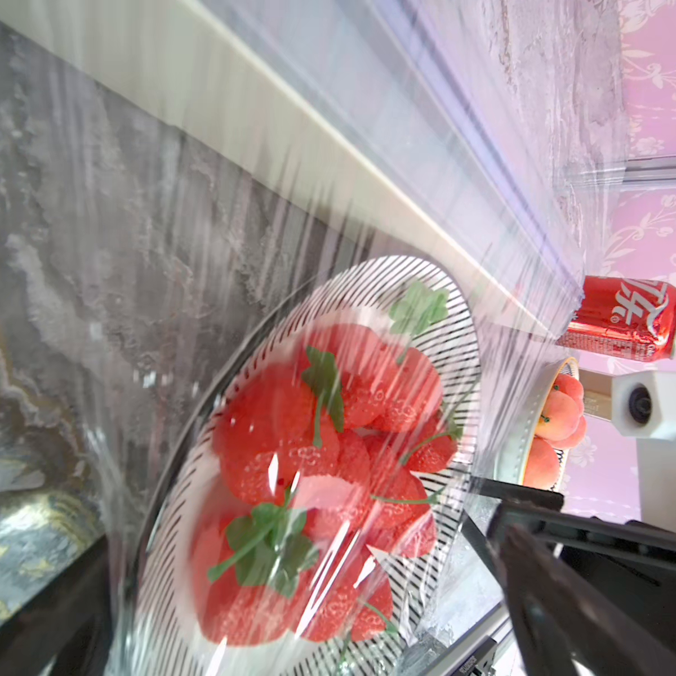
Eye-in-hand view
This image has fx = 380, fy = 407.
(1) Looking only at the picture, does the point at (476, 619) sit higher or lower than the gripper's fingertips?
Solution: lower
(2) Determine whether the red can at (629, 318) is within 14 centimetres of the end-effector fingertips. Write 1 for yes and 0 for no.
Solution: 0
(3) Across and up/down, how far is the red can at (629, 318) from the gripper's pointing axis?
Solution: right 26.1 centimetres and down 4.4 centimetres
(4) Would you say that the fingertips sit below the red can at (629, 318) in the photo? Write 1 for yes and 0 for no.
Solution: 1
